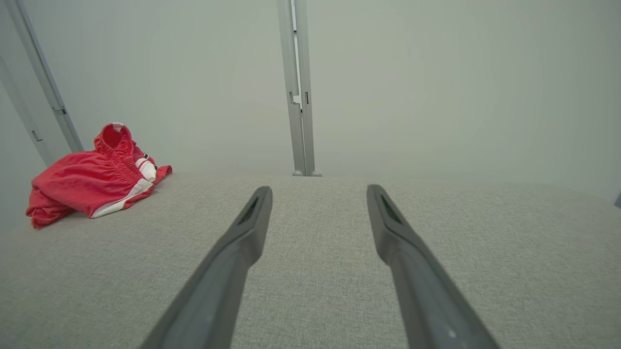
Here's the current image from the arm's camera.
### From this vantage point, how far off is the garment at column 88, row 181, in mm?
401

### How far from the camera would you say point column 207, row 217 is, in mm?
368

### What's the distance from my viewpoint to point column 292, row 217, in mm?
356

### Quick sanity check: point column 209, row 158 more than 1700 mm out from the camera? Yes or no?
no

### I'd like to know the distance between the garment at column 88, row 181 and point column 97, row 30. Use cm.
71.3

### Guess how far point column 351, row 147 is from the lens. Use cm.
75.7

